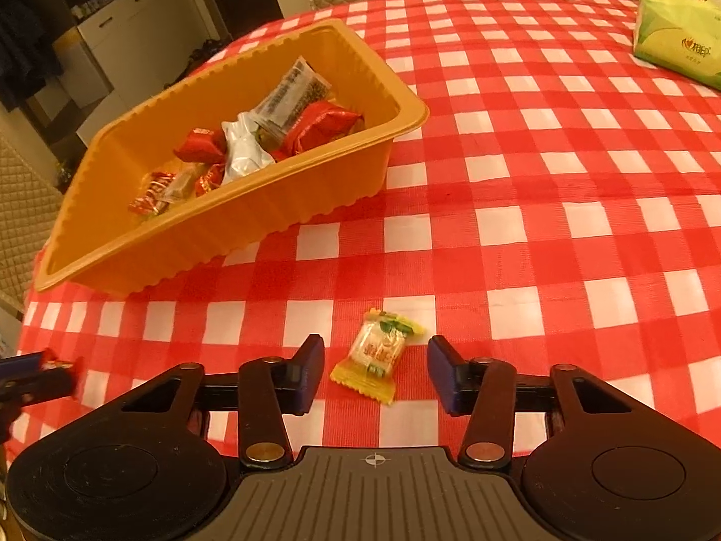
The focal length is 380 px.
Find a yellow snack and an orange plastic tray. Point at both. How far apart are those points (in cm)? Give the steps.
Yellow snack: pixel (365, 371), depth ≈ 17.6 cm
Orange plastic tray: pixel (106, 247), depth ≈ 17.6 cm
Gap across the image ≈ 16.1 cm
Depth gap = 17.6 − 17.6 = 0.0 cm
Straight-line distance = √(gap across the image² + depth gap²) = √(16.1² + 0.0²) = 16.1 cm
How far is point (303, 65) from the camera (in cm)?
30.5
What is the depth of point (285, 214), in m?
0.227
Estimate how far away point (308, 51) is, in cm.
31.2
